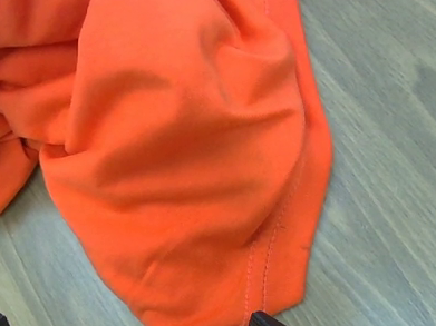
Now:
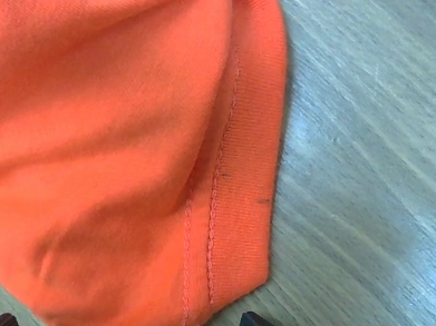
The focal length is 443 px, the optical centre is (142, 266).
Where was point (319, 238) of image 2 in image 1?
[346, 288]
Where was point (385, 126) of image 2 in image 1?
[397, 223]
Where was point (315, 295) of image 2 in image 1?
[338, 325]
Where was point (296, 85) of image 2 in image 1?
[343, 187]
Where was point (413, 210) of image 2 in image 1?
[408, 279]
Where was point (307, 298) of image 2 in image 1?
out of view
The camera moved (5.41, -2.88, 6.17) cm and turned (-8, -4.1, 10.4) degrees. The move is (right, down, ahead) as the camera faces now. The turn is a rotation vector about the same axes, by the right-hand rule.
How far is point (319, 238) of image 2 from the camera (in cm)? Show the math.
Match in image 1: (346, 288)
Lens distortion: small
With the camera's turn undone = (346, 288) rotated by (8, 4.1, -10.4) degrees = (383, 184)
Parallax in x = 383 - 319 = 64 px
Pixels from centre = 383 - 142 = 241 px
Depth = (focal length * move right - pixels from centre * move ahead) / parallax = (443 * 5.41 - 241 * 6.17) / 64 = (2396.63 - 1486.97) / 64 = 909.66 / 64 = 14.2 cm
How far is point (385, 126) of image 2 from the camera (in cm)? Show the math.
Match in image 1: (397, 223)
Lens distortion: small
With the camera's turn undone = (397, 223) rotated by (8, 4.1, -10.4) degrees = (431, 104)
Parallax in x = 431 - 385 = 46 px
Pixels from centre = 431 - 142 = 289 px
Depth = (focal length * move right - pixels from centre * move ahead) / parallax = (443 * 5.41 - 289 * 6.17) / 46 = (2396.63 - 1783.13) / 46 = 613.5 / 46 = 13.3 cm
